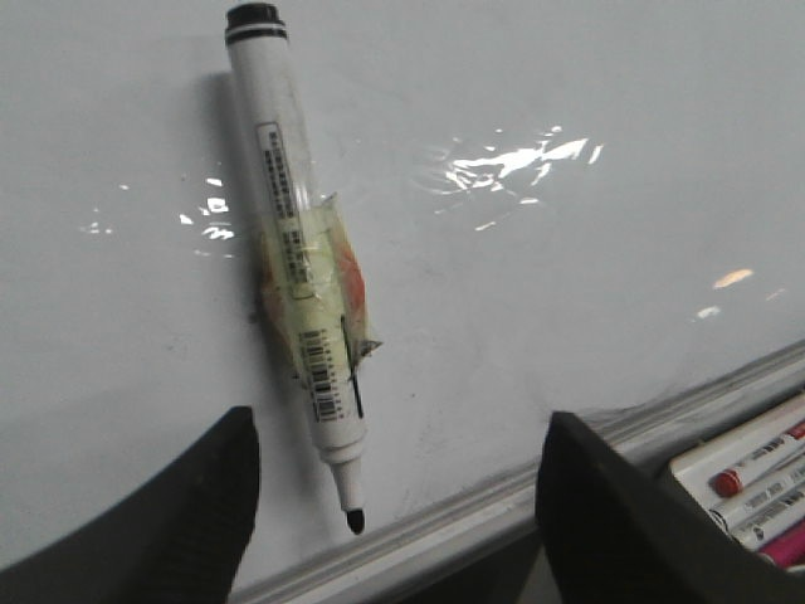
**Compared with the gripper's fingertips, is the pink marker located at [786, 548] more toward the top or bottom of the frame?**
The pink marker located at [786, 548] is nearer the bottom of the frame than the gripper's fingertips.

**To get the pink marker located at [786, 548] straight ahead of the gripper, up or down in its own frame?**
Shift down.

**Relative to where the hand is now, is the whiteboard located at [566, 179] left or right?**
Hmm, right.

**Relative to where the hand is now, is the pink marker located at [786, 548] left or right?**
Hmm, right.

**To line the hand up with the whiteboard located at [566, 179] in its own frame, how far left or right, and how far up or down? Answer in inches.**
Go 2.5 inches right and 1.0 inches up.

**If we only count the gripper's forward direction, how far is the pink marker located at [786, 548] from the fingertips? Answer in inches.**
8.1 inches forward.

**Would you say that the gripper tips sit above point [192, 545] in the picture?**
Yes.

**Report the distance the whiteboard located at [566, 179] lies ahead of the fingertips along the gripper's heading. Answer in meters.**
Still 0.130 meters.

